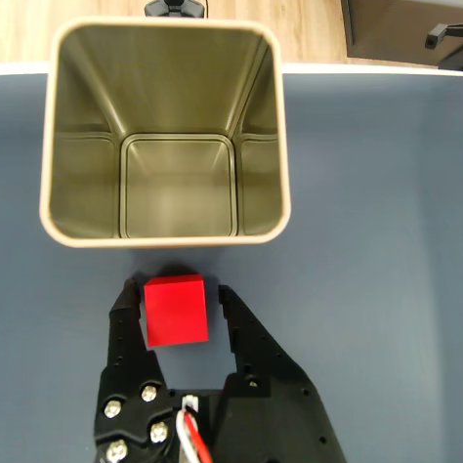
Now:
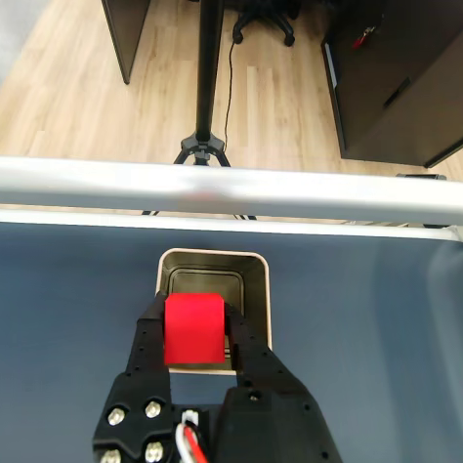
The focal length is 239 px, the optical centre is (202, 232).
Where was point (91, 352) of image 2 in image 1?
[26, 285]
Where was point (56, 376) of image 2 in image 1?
out of view
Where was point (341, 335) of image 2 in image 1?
[372, 245]
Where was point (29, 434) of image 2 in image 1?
out of view
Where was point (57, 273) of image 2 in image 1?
out of view
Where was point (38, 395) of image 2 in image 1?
out of view
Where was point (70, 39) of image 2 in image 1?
out of view
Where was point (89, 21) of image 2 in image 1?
out of view
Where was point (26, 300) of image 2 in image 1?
out of view
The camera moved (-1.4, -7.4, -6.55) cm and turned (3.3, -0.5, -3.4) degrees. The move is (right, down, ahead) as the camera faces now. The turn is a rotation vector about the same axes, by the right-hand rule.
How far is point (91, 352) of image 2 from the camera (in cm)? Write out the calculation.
In image 1: (26, 285)
Lens distortion: small
Corrected for the turn = (26, 285) rotated by (-3.3, 0.5, 3.4) degrees = (24, 289)
Shift in x = 24 − 91 = -67 px
Pixels from centre = 24 − 202 = -178 px
Depth = (focal length × move right − pixels from centre × move ahead) ÷ shift = (239 × (-1.4) − (-178) × (-6.55)) ÷ (-67) = (-334.6 − 1165.9) ÷ (-67) = -1500.5 ÷ (-67) = 22.4 cm
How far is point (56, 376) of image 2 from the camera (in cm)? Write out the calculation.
In image 1: out of view, so can't triangulate
Estimated depth ≈ 21.7 cm
